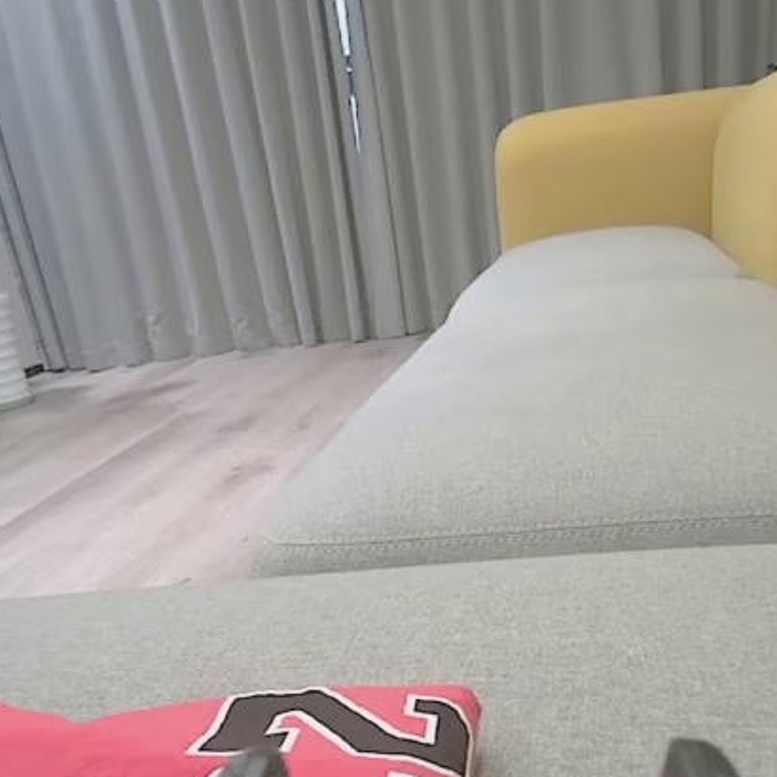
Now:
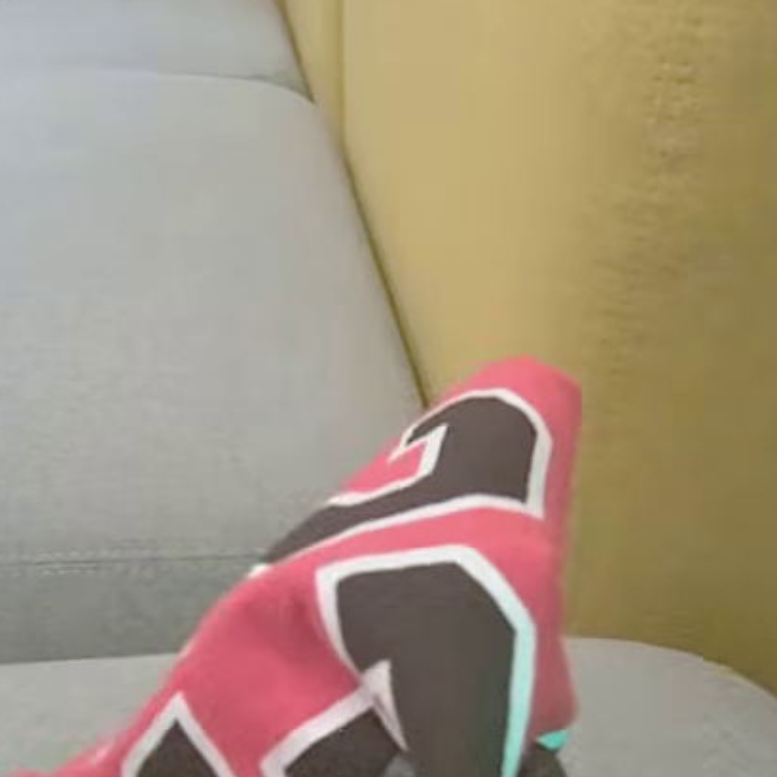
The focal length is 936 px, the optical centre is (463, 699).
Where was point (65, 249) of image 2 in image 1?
[655, 364]
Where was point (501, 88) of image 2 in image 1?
out of view
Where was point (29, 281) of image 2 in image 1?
[641, 380]
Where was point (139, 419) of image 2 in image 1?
[762, 438]
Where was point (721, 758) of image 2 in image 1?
out of view
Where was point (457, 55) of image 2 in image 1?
out of view
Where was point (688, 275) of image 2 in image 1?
out of view
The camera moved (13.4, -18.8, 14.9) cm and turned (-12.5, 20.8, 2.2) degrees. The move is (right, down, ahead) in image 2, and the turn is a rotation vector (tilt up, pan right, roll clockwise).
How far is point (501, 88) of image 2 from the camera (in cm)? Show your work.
Same point in image 1: out of view, so can't triangulate
Depth by eye ≈ 45.7 cm
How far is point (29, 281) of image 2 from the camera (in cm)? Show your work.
Same point in image 1: (641, 380)
Lens distortion: small
Corrected for the turn = (641, 380) rotated by (12.5, -20.8, -2.2) degrees = (279, 127)
Parallax in x = 279 - 29 = 250 px
Pixels from centre = 279 - 463 = -184 px
Depth = (focal length · move right - pixels from centre · move ahead) / parallax = (936 · 13.4 - (-184) · 14.9) / 250 = (12542.4 - (-2741.6)) / 250 = 15284 / 250 = 61.1 cm
